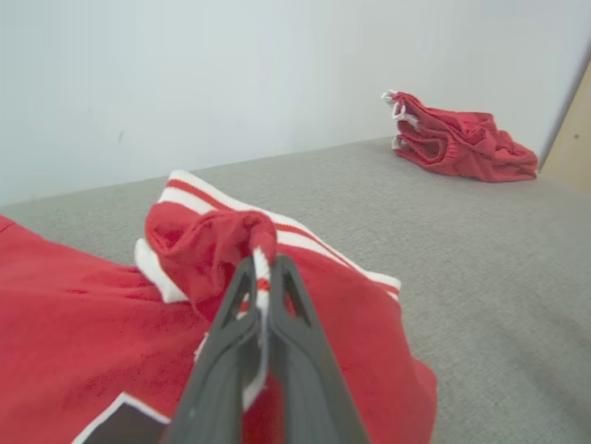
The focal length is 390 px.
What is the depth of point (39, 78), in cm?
45.0
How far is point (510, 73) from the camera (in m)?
0.909
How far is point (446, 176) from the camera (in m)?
0.450
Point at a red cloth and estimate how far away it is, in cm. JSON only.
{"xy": [454, 142], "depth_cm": 42.8}
